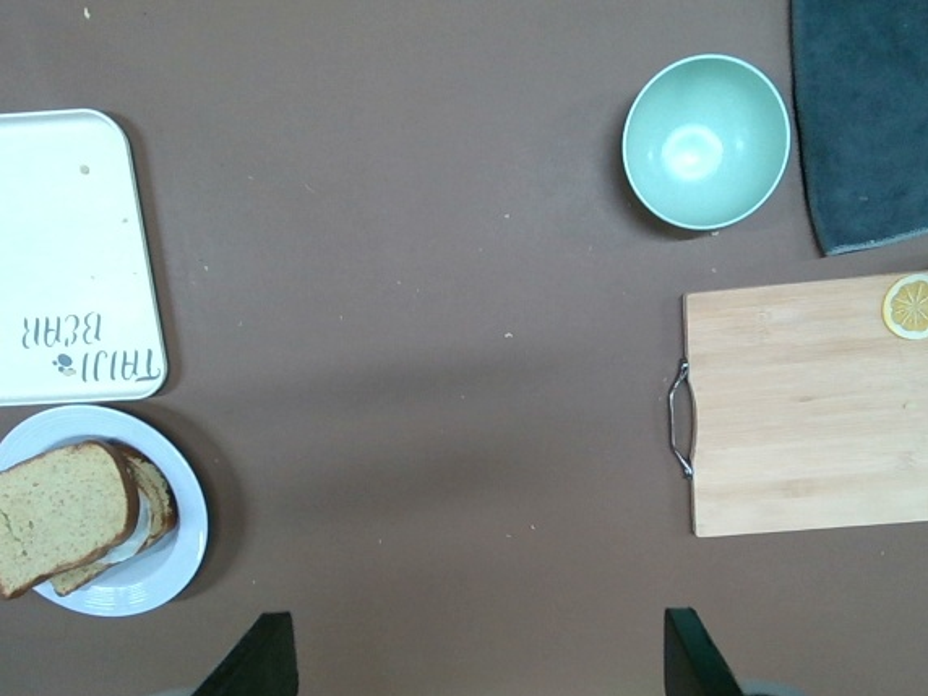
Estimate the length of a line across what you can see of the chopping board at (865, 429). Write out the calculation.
Actual span ≈ 23.7 cm
Endpoints: (856, 278), (871, 524)
Span in the image = √((871 − 856)² + (524 − 278)²) = 246 px
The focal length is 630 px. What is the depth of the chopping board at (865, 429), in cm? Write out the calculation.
Depth = focal length × actual span / span in the image = 630 × 23.7 / 246 = 60.7 cm
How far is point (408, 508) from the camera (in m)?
0.627
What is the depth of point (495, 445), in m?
0.610
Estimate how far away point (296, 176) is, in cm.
56.6
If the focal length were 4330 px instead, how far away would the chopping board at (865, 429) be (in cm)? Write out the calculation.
Depth = focal length × actual span / span in the image = 4330 × 23.7 / 246 = 417.2 cm
